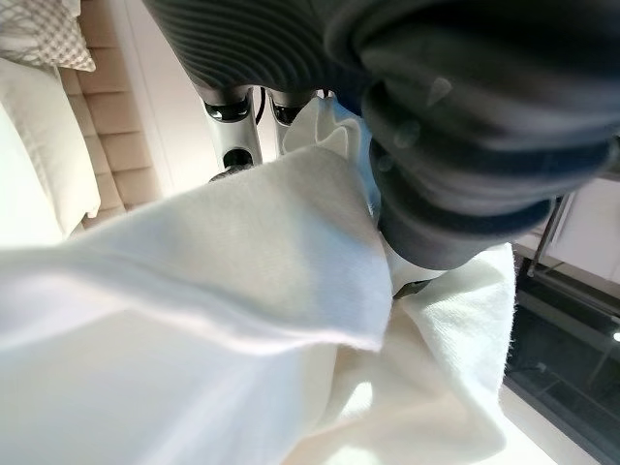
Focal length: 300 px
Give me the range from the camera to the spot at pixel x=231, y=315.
63 mm
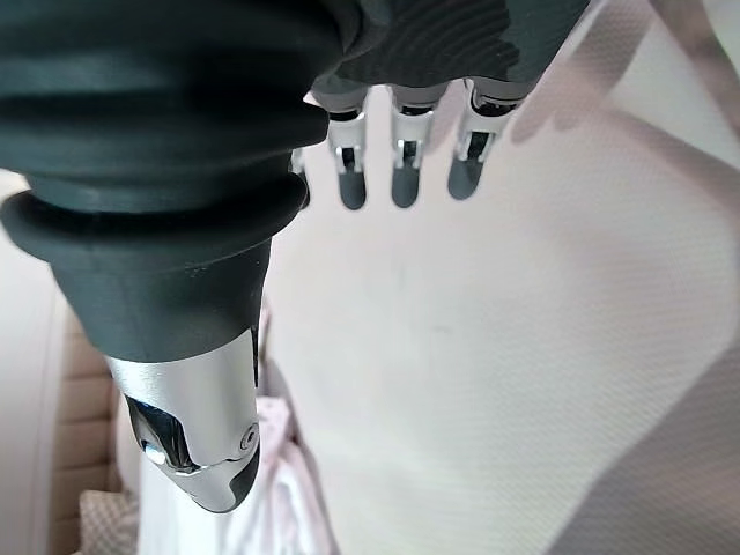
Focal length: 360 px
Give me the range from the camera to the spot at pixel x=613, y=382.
150 mm
